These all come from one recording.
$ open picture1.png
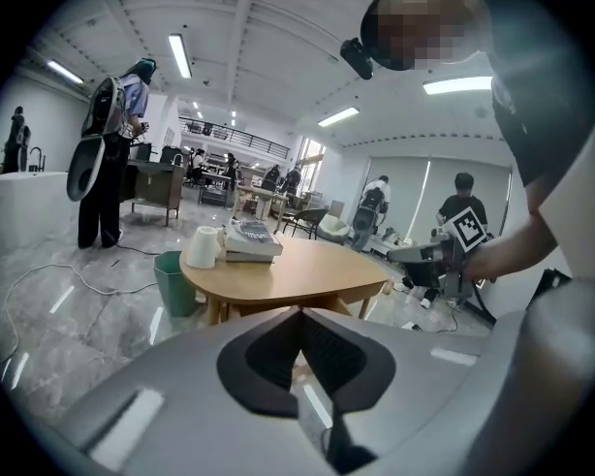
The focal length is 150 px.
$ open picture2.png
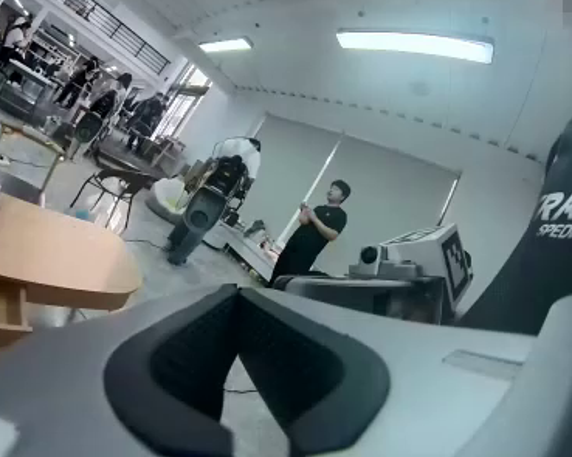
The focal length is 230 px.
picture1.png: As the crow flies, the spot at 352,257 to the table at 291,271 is 21 inches.
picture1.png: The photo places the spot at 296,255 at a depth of 25 inches.
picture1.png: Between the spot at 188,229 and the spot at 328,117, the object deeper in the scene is the spot at 328,117.
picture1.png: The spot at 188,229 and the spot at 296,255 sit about 68 inches from each other.
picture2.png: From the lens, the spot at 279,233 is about 145 inches away.
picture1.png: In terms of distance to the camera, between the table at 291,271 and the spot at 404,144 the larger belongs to the spot at 404,144.
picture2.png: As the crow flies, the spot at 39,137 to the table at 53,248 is 28 inches.
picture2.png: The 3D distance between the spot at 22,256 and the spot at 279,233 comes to 129 inches.
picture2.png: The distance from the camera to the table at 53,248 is 25 inches.
